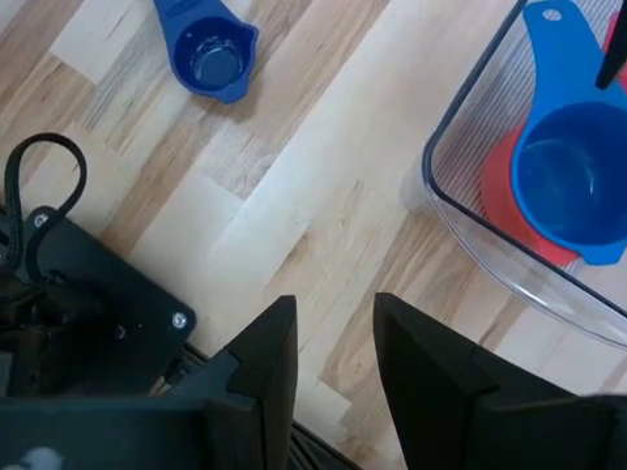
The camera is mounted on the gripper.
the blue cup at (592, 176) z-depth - 26.7cm
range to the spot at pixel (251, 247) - 28.0cm
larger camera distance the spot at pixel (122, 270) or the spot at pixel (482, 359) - the spot at pixel (122, 270)
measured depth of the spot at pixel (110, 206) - 28.0cm
